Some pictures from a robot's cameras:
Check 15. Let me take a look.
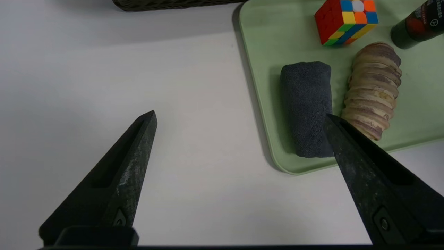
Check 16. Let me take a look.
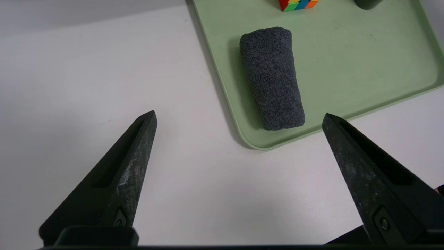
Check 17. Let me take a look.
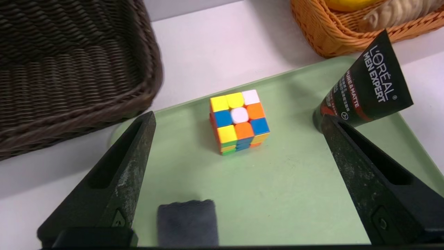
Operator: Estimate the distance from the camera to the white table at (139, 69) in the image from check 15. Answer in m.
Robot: Approximately 0.305 m
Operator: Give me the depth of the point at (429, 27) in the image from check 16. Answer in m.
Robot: Approximately 0.377 m
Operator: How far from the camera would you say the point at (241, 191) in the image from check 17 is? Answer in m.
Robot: Approximately 0.276 m
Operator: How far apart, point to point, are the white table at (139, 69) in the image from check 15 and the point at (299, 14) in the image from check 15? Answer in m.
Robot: Approximately 0.266 m
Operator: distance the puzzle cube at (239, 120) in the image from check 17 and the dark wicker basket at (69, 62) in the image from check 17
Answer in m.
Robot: Approximately 0.265 m
